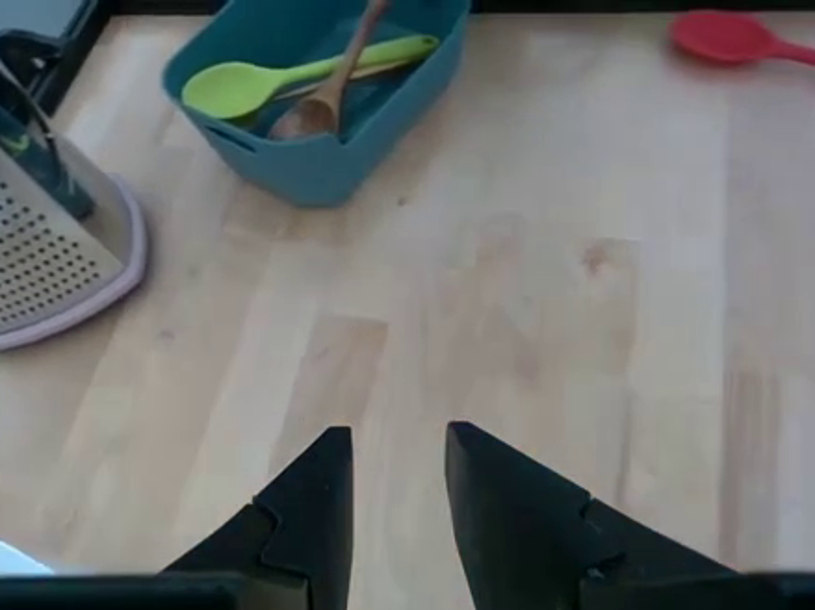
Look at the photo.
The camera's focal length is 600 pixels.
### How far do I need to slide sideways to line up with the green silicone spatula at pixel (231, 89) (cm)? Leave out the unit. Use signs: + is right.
-8.7

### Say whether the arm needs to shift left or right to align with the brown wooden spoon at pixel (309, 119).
left

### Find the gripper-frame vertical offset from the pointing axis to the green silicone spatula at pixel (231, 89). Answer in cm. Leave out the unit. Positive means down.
-7.7

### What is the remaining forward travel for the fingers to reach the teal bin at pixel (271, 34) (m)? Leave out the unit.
0.420

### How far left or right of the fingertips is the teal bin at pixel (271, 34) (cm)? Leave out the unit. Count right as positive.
-6.3

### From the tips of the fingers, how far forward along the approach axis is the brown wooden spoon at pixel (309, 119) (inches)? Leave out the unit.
14.4

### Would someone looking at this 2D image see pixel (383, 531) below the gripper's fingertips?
yes

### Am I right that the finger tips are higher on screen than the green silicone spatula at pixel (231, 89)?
no

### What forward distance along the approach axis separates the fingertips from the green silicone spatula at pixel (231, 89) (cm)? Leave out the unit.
36.0

